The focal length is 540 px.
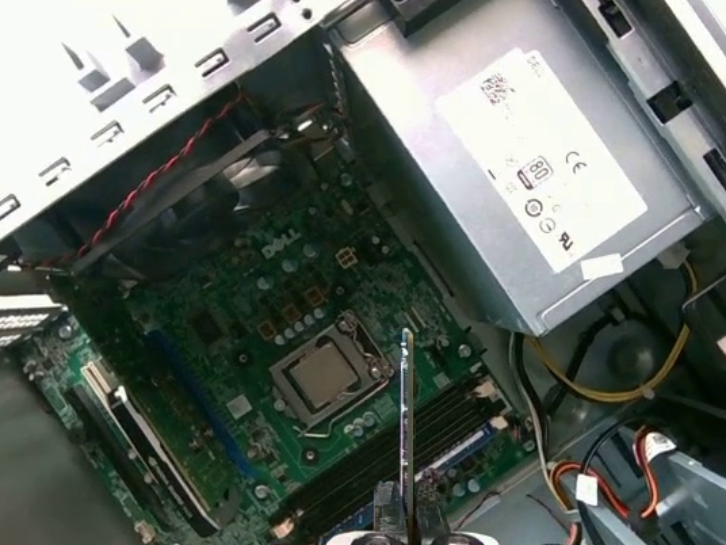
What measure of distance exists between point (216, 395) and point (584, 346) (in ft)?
0.78

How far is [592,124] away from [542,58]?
0.03m

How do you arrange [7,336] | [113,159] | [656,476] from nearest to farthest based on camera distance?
[113,159], [656,476], [7,336]

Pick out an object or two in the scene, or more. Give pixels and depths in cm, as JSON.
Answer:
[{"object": "white label", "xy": [539, 167], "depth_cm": 20.0}, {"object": "green motherboard", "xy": [253, 301], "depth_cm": 34.2}]

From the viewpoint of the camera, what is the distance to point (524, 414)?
336 mm

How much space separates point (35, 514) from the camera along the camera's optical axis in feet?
0.93

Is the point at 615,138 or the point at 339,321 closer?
the point at 615,138

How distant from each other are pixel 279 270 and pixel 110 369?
0.379 ft

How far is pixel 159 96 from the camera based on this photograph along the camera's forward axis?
189 millimetres

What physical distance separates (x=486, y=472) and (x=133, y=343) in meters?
0.23

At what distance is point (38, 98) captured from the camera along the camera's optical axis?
0.36m

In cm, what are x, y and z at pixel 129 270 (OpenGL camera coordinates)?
(-10.9, 0.1, -25.2)

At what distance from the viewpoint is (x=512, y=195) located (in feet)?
0.66

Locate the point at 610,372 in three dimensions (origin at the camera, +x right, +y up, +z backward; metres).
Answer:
(0.162, -0.065, -0.345)

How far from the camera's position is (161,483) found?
0.27 metres

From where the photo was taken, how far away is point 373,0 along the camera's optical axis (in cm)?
20.1

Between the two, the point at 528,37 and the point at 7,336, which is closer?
the point at 528,37

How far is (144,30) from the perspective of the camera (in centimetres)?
36.0
